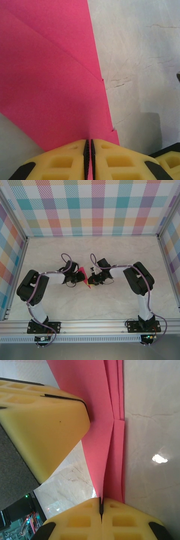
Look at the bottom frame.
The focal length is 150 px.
| closer one (point [59, 475], the paper sheet at [105, 431]) | paper sheet at [105, 431] |
| point [1, 404] camera distance (cm) | 5.6 |
| deeper of point [14, 515] and point [86, 497] | point [14, 515] |
| proximity winner point [103, 487] vs point [8, 489] | point [8, 489] |
